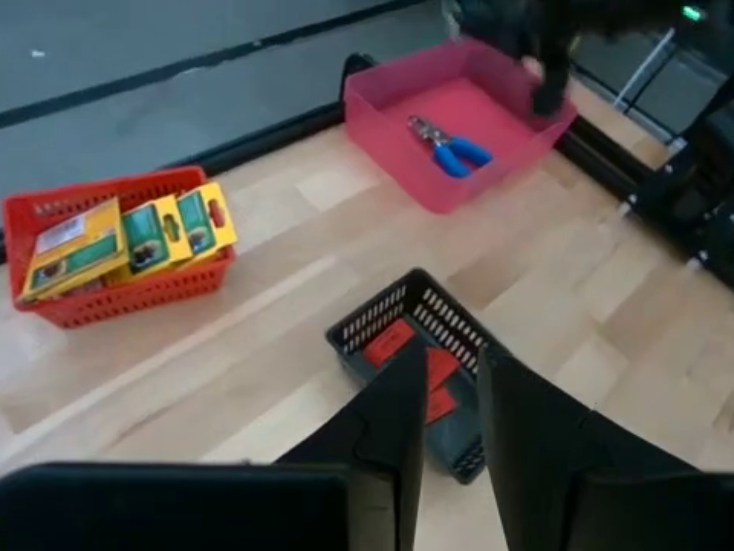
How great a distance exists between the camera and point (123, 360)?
1.348 feet

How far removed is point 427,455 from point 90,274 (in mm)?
294

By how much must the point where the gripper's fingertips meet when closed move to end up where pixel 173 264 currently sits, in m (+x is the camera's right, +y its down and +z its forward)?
(-0.175, -0.029, 0.307)

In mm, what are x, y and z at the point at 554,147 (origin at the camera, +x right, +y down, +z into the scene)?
(264, -179, 677)

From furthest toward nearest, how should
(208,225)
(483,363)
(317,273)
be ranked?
1. (317,273)
2. (208,225)
3. (483,363)

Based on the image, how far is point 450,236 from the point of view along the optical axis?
54.9cm

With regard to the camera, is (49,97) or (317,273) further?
(49,97)

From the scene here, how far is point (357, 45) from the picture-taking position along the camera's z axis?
240.1cm

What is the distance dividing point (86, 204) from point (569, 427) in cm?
46.5

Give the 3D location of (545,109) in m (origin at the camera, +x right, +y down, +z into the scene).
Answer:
(0.162, -0.150, 0.437)

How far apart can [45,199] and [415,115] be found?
42.6 centimetres

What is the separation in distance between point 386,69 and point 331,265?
26.3cm

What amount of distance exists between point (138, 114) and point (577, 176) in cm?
170.2

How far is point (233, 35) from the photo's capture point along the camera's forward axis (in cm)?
223.5

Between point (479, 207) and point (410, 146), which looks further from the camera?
point (479, 207)

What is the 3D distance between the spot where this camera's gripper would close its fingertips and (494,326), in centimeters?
40.0

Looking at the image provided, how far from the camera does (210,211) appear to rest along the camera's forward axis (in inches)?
17.17

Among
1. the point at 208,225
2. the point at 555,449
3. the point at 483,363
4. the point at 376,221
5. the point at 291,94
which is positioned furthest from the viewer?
the point at 291,94

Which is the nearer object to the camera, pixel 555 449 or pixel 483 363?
pixel 555 449

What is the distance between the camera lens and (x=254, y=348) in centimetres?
43.7

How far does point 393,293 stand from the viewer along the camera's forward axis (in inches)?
17.14

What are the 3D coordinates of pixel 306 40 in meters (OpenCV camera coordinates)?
(-0.276, -1.090, 2.329)

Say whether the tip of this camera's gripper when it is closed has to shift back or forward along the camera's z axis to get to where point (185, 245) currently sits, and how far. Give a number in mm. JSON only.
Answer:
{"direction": "forward", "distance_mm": 315}

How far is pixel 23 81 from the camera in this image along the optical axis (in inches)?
72.51

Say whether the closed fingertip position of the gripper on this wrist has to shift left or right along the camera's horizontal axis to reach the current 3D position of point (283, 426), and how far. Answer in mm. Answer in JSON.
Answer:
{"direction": "left", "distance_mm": 85}

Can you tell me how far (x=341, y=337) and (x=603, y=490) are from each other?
0.361 meters

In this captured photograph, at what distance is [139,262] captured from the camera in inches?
16.35
